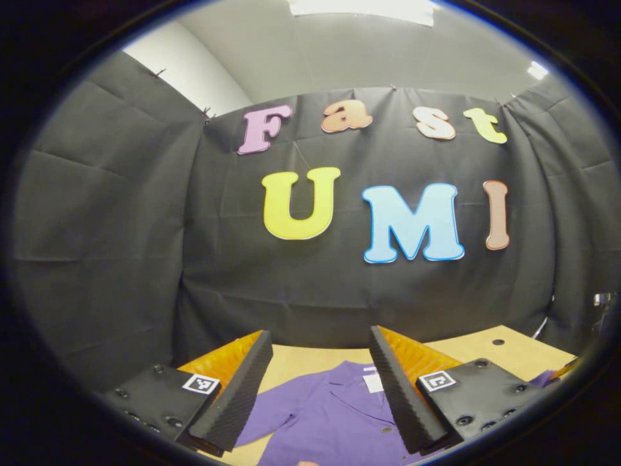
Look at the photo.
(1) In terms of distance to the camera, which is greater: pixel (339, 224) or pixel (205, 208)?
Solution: Pixel (205, 208).
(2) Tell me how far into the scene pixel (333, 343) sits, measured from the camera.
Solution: 752 mm.
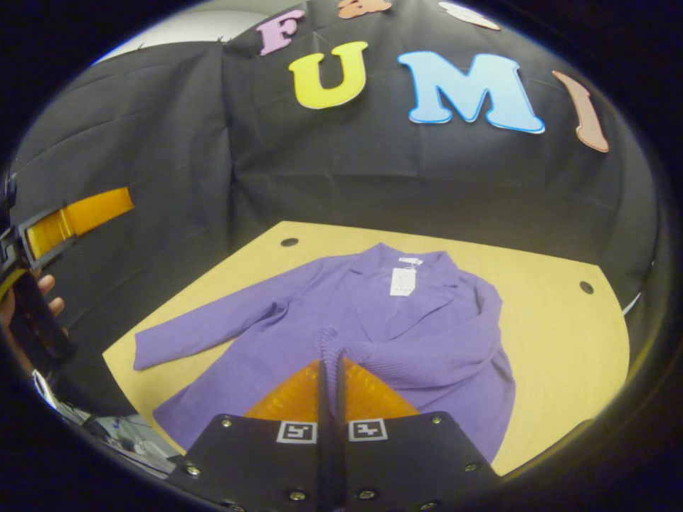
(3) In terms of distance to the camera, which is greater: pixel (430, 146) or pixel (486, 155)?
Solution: Pixel (430, 146).
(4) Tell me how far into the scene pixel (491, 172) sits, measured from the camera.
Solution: 443 mm.
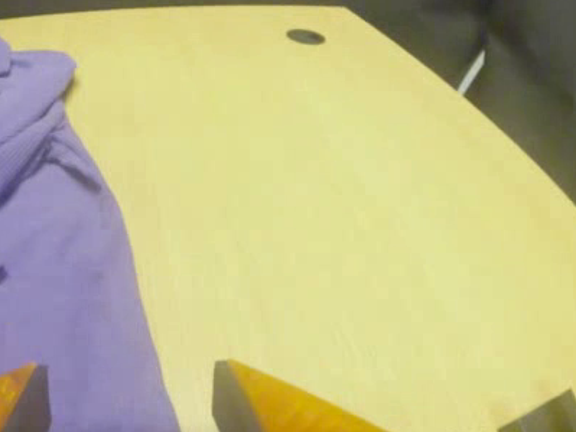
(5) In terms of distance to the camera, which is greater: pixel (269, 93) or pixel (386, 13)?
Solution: Pixel (386, 13).
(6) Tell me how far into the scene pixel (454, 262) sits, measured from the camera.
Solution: 331 mm.
